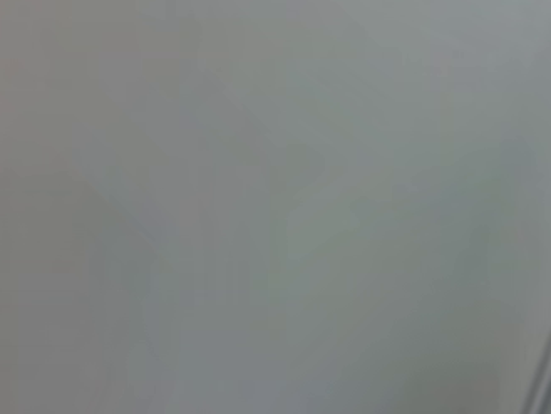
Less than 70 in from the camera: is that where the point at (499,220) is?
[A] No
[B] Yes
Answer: [B]
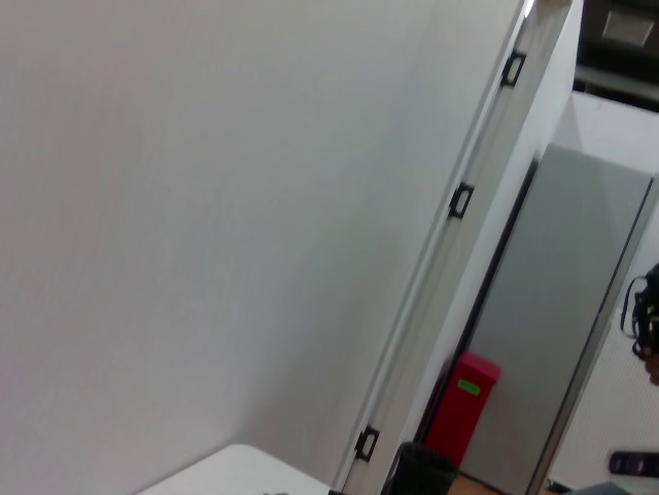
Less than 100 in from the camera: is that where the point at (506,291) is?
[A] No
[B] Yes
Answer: [B]
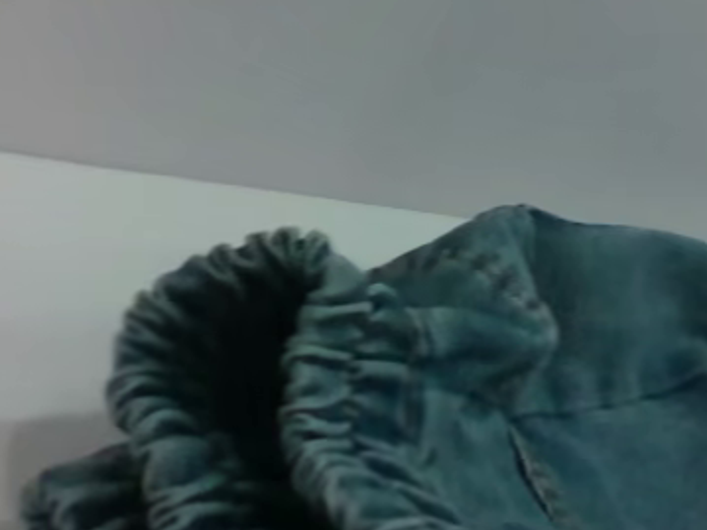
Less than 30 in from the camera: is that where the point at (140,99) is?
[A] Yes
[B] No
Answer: [A]
